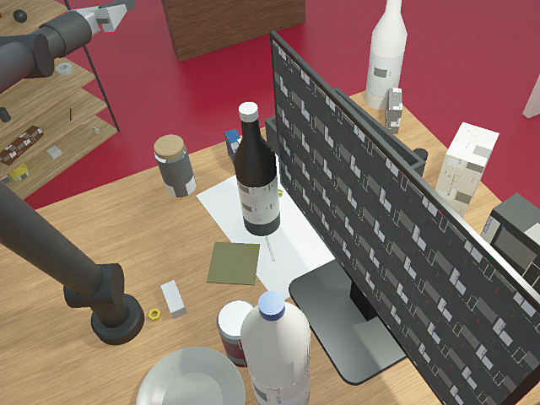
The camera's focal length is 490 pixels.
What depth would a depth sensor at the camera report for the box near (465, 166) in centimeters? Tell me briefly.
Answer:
I'd estimate 86.9 cm.
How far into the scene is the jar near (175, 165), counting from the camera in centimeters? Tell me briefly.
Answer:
The camera is 98.4 cm from the jar near (175, 165).
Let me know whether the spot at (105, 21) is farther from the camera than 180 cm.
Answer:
No
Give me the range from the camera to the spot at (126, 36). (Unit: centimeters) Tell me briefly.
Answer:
The camera is 277.9 cm from the spot at (126, 36).
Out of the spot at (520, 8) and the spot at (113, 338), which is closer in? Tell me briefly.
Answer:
The spot at (113, 338) is closer.
